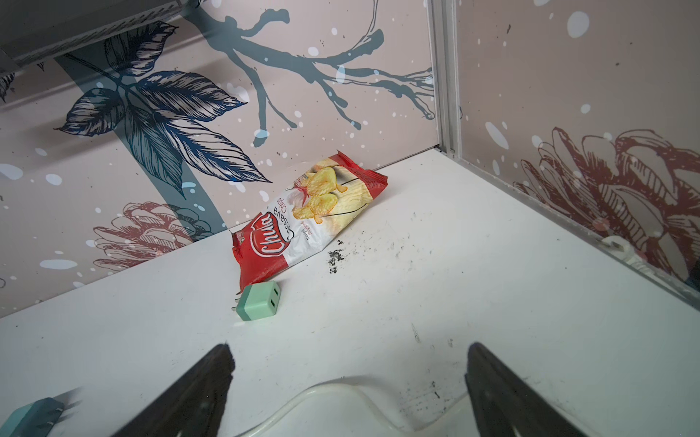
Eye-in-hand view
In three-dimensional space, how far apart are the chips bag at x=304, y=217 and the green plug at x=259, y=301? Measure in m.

0.138

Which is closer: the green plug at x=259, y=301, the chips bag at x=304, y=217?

green plug

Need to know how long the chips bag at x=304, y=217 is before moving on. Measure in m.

0.255

